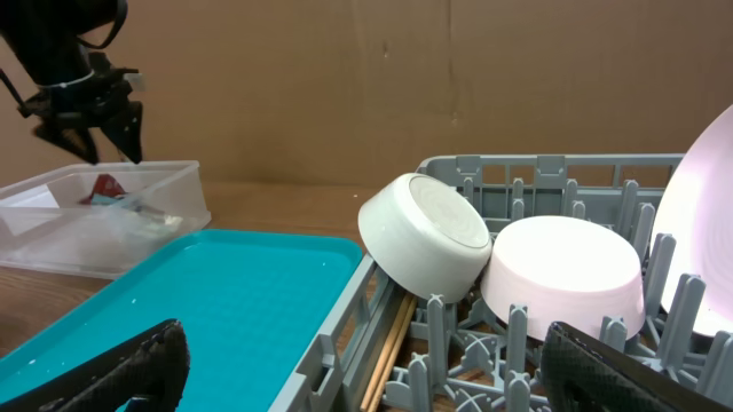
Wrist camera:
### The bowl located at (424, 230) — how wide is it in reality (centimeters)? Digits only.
9.9

